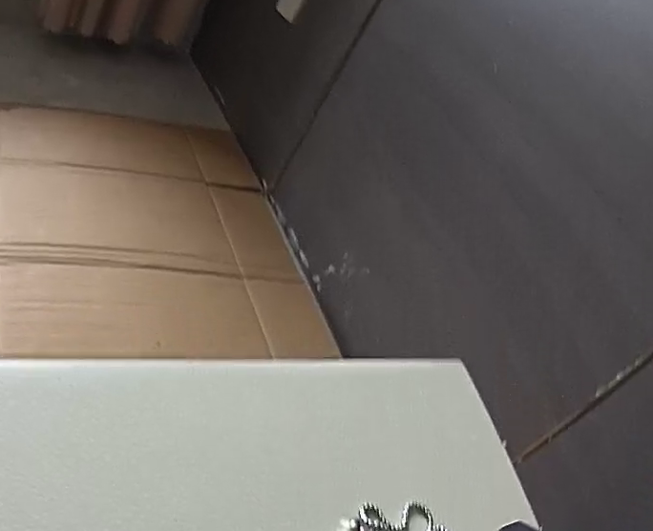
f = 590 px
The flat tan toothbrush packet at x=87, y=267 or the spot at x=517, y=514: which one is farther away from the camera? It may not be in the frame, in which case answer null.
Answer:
null
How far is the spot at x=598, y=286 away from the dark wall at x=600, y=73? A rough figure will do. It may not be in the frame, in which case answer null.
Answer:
Straight line: 26 cm.
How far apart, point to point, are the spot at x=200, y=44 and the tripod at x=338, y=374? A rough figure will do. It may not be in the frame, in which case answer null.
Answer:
null
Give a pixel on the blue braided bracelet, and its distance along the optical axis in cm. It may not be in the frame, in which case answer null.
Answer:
null
